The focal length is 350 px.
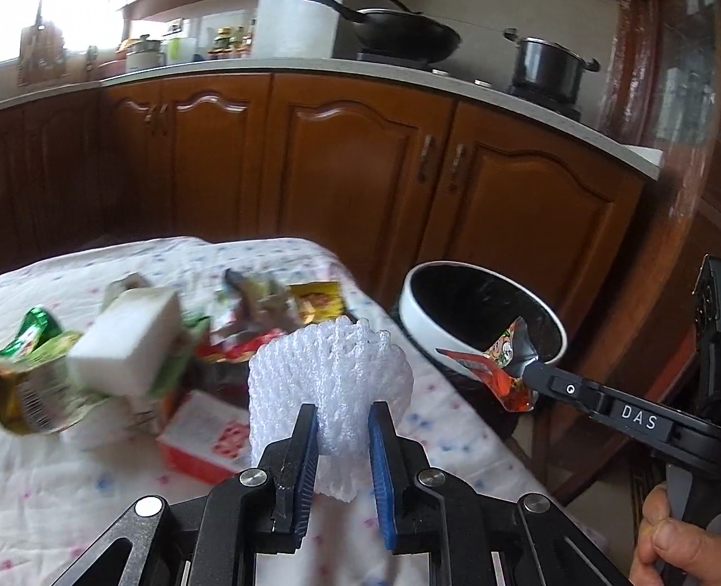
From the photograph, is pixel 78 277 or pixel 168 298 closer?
pixel 168 298

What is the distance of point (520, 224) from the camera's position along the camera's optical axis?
0.708m

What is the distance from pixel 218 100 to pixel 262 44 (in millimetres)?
397

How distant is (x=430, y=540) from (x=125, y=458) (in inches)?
8.10

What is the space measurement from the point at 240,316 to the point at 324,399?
167 mm

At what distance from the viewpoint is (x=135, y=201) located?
43.86 inches

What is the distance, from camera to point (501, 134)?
63.6cm

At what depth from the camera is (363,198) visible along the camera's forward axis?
0.818m

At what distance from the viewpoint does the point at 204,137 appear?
0.894m

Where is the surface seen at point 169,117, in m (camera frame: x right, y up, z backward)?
(-0.602, 0.589, -0.900)

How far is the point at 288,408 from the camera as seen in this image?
0.126 meters

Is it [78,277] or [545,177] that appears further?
[545,177]

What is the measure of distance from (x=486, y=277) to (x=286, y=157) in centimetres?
62.1

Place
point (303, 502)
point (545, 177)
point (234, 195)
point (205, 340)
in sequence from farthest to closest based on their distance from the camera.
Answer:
point (234, 195)
point (545, 177)
point (205, 340)
point (303, 502)

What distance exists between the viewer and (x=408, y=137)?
28.05 inches

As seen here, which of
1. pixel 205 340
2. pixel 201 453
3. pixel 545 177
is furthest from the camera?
pixel 545 177

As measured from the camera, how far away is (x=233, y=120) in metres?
0.837

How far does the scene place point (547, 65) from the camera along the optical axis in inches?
27.01

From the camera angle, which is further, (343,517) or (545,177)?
(545,177)

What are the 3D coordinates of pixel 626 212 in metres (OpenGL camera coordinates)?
(0.589, 0.193, -0.587)

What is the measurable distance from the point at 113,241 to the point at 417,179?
52.93 inches

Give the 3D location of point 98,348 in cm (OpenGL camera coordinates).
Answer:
(-14.2, -2.7, -14.8)

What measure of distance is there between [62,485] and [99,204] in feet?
4.952
